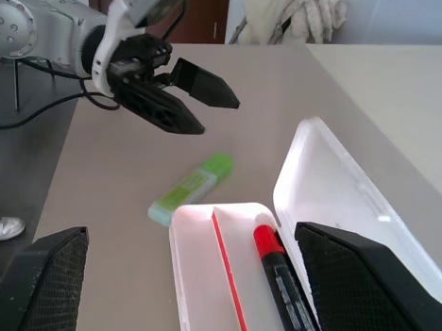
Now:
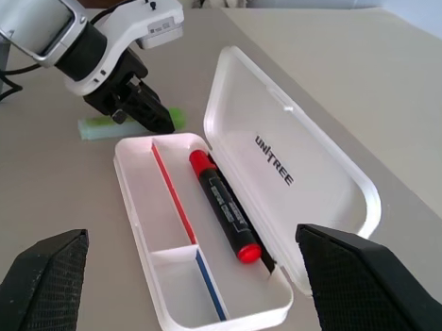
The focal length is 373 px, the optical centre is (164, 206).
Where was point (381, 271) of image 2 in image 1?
on the gripper
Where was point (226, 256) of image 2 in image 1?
out of view
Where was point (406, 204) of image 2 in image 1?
out of view
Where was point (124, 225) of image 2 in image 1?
[171, 312]
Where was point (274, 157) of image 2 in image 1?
hidden
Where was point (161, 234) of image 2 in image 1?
[213, 328]
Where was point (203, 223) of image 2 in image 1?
[263, 319]
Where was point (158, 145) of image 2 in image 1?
[219, 214]
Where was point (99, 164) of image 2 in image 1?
[153, 231]
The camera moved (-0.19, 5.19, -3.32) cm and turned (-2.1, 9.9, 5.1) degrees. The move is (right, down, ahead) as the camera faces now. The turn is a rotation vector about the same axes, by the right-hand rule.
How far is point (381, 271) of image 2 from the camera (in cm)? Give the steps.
Match in image 1: it moves with the camera, so can't triangulate
Depth by eye ~ 7.0 cm
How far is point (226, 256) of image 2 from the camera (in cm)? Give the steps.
Match in image 1: out of view, so can't triangulate
Depth by eye ~ 28.1 cm
